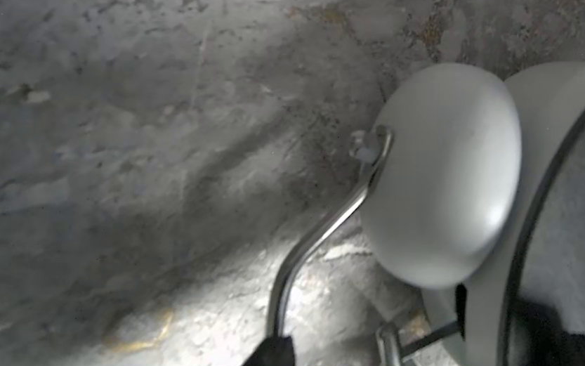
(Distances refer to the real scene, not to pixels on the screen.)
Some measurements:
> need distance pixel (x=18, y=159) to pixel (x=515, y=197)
4.0 inches
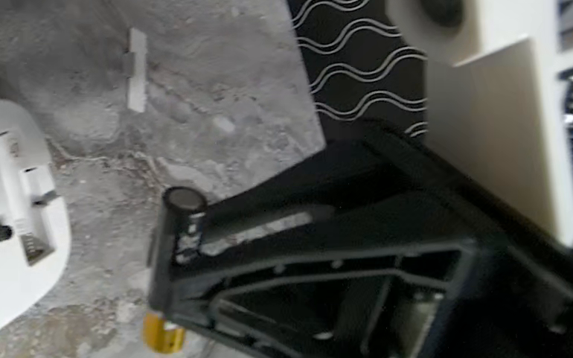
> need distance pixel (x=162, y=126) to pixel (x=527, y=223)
9.5 inches
